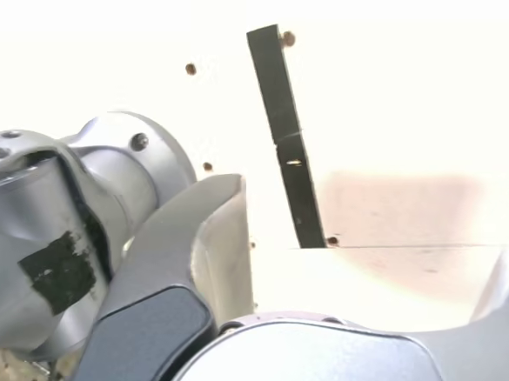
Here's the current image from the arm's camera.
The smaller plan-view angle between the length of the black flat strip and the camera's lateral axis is 74 degrees.
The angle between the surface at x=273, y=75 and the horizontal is 0 degrees.
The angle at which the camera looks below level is 57 degrees.
